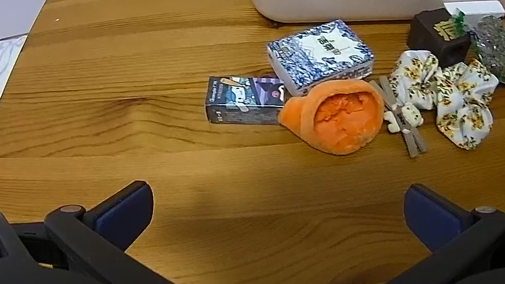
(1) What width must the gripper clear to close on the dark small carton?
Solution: I'd estimate 31 mm.
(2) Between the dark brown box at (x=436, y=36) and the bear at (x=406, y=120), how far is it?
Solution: I'd say 72 mm.
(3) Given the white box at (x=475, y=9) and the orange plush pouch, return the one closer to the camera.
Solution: The orange plush pouch is in front.
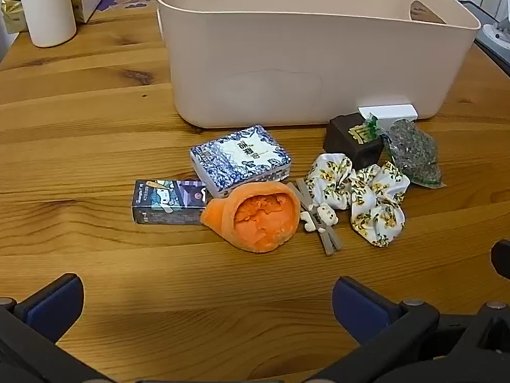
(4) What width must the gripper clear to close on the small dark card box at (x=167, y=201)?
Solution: I'd estimate 31 mm.
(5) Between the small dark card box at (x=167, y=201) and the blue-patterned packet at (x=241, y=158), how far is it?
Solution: I'd say 64 mm.
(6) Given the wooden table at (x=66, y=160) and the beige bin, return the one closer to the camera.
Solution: The beige bin is in front.
